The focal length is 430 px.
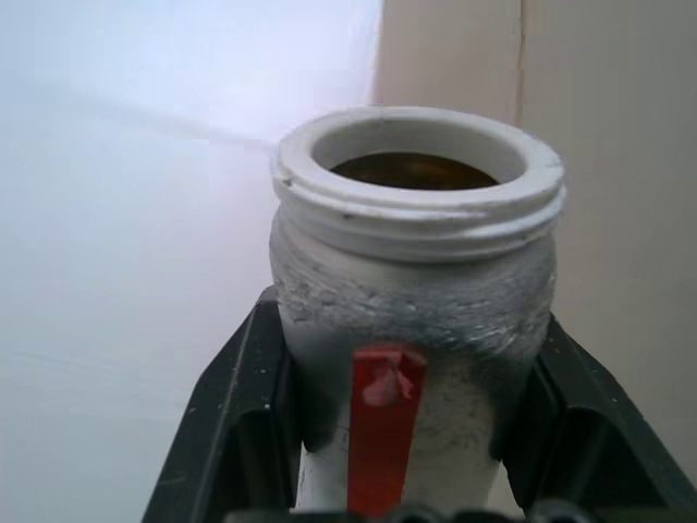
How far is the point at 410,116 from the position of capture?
0.068 m

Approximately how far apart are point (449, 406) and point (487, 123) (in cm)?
4.3

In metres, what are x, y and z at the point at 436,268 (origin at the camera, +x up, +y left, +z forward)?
(-0.001, -0.011, 0.054)

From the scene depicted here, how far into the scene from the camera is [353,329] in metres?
0.057

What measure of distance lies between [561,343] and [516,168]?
30 mm

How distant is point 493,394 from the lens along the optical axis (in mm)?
62

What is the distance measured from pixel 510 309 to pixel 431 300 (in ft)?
0.037

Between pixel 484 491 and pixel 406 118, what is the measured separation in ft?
0.224

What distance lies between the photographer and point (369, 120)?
6.8 centimetres

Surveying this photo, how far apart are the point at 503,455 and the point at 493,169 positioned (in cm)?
5.0

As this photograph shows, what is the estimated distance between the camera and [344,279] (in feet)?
0.182

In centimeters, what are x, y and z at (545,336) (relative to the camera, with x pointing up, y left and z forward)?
(-1.2, -3.1, 6.7)

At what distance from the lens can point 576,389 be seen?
62mm

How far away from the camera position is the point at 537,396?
0.214 ft

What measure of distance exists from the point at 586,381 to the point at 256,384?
0.049 m

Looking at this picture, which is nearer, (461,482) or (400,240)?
(400,240)

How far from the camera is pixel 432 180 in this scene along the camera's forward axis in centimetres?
7.3

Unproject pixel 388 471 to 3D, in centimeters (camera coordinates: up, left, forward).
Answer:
(-3.3, -0.6, 6.7)

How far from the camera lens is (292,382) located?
68 mm
